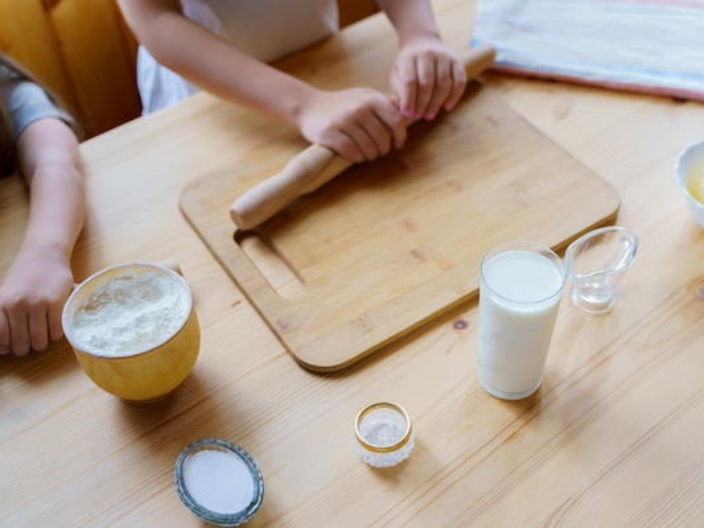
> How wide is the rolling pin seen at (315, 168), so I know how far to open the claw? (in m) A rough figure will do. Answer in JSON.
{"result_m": 0.04}
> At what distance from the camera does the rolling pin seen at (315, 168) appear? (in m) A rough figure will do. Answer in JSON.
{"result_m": 1.11}
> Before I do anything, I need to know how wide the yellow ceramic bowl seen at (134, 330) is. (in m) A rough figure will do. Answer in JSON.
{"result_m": 0.12}
